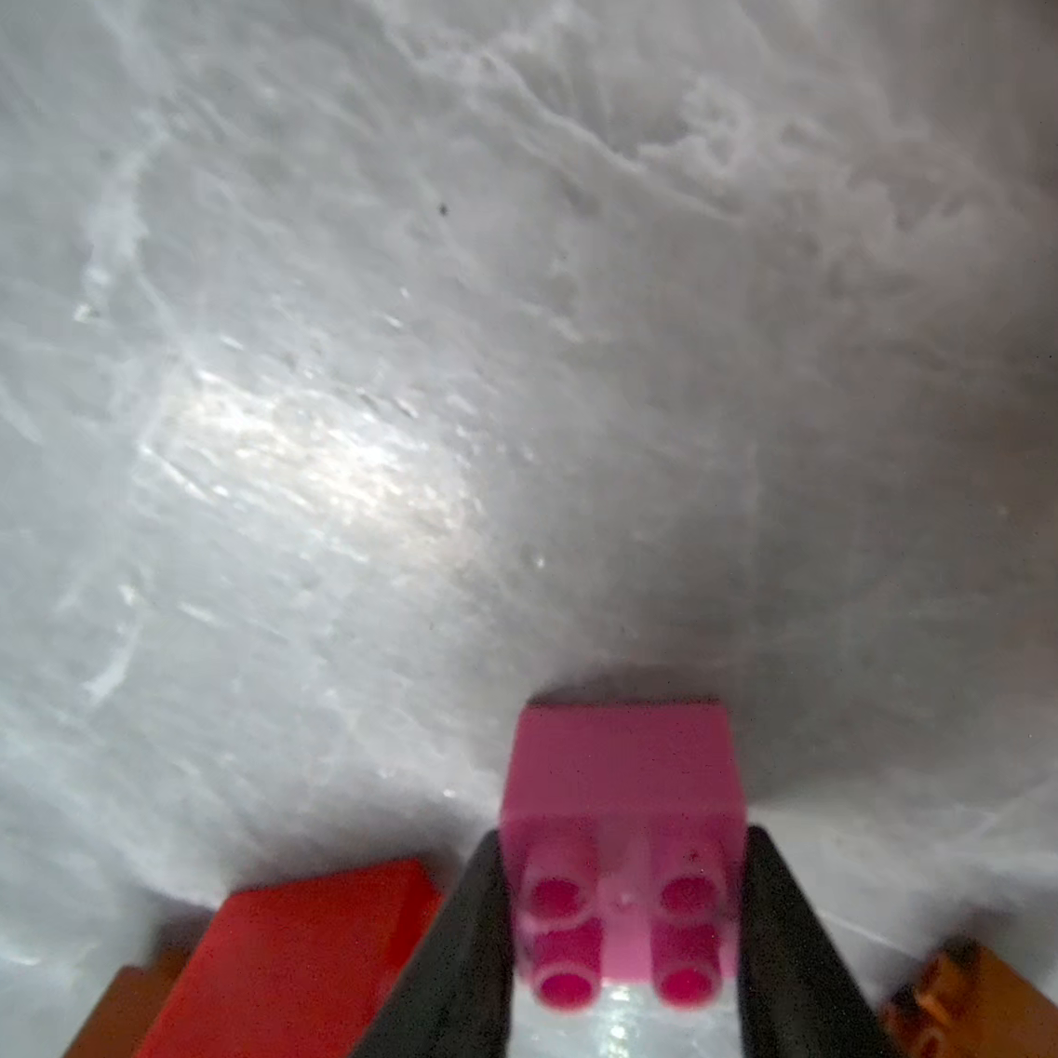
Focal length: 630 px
I need the width of the pink lego at <623, 798>. Use a full sentence.

From the image, the width of the pink lego at <623, 798> is estimated at 0.031 m.

Tell me the distance from the camera to the pink lego at <623, 798>. Use a full sentence.

The pink lego at <623, 798> appears at a camera distance of 0.082 m.

